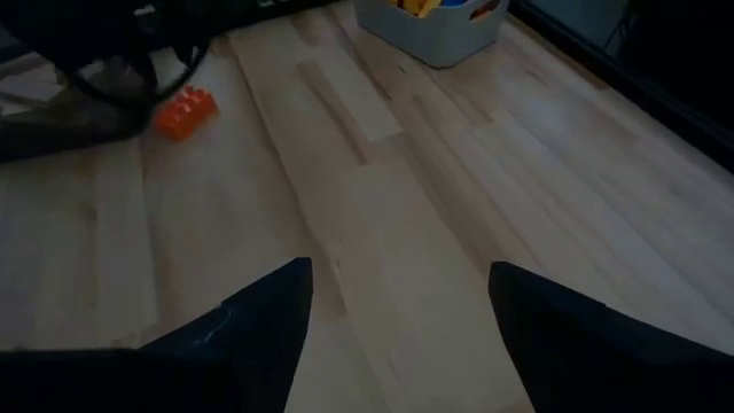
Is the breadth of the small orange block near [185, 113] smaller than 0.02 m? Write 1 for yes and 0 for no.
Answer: 0
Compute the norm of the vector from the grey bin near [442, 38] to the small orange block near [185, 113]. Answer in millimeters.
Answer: It comes to 306 mm.
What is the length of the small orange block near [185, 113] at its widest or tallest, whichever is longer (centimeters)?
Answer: 7.1 cm, roughly.
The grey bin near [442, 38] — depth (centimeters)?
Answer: Around 43.3 cm.
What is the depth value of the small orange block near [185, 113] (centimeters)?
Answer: 41.5 cm from the camera.
